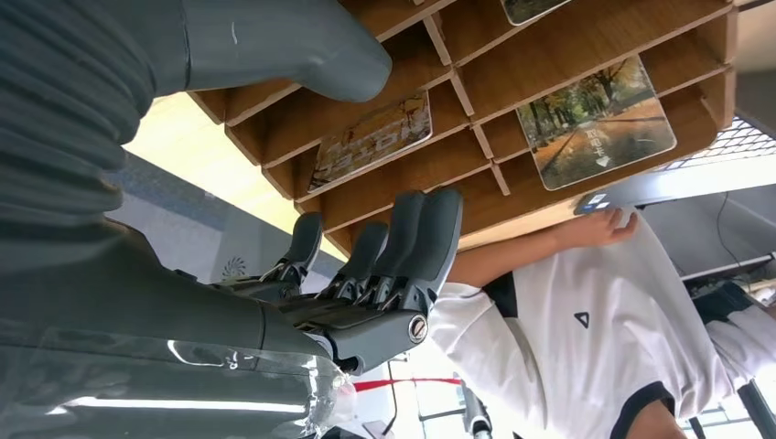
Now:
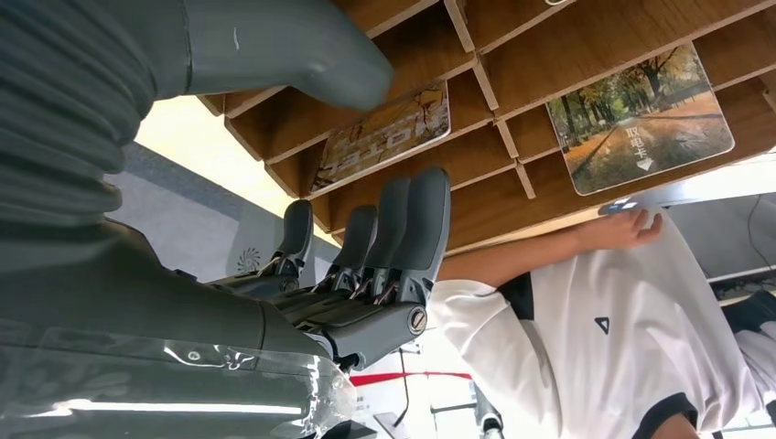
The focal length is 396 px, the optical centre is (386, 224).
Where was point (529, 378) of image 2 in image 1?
[515, 373]
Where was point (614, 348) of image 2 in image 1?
[594, 342]
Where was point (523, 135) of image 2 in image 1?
[497, 138]
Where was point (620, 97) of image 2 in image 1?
[580, 103]
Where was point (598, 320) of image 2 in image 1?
[577, 315]
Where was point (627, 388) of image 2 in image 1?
[607, 380]
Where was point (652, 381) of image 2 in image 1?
[630, 372]
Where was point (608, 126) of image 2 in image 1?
[570, 129]
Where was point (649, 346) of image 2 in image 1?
[627, 338]
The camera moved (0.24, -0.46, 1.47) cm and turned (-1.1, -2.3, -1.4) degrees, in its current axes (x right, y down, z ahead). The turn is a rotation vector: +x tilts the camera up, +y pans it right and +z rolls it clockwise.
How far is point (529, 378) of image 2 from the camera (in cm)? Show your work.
Match in image 1: (515, 373)
Lens distortion: small
Corrected for the turn = (515, 373) rotated by (1.1, 2.3, 1.4) degrees = (528, 370)
Shift in y = 370 - 378 = -8 px, too small to triangulate
Depth by eye ≈ 57.5 cm
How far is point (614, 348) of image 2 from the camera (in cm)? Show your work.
Match in image 1: (594, 342)
Lens distortion: small
Corrected for the turn = (594, 342) rotated by (1.1, 2.3, 1.4) degrees = (611, 342)
Shift in y = 342 - 348 = -6 px, too small to triangulate
Depth by eye ≈ 57.1 cm
